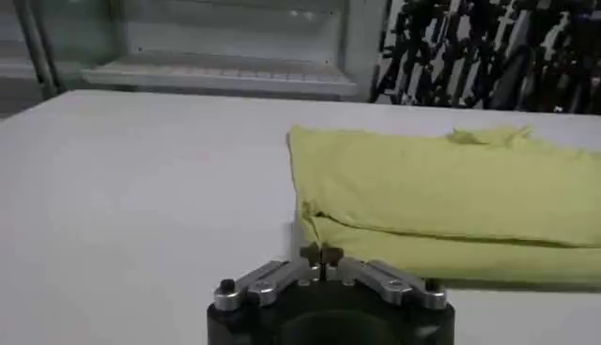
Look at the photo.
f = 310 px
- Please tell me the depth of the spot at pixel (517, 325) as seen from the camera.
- around 8.2 in
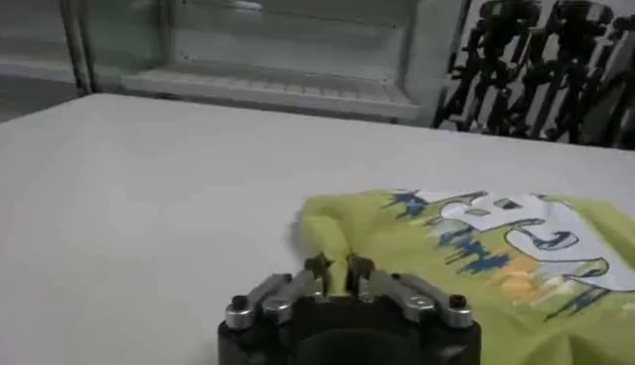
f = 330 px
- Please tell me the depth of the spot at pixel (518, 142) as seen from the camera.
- around 22.3 in
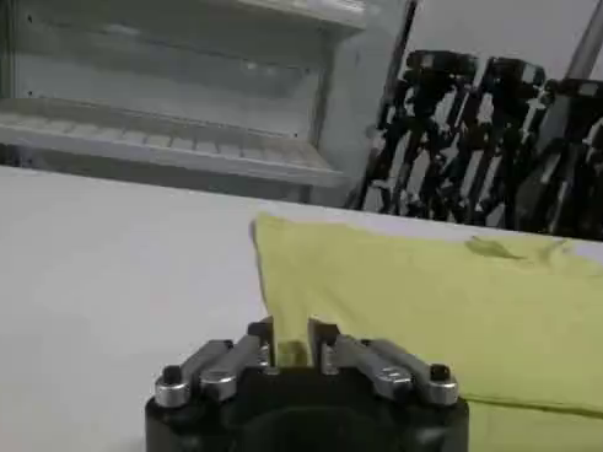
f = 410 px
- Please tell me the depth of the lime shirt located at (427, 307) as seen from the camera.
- around 13.6 in
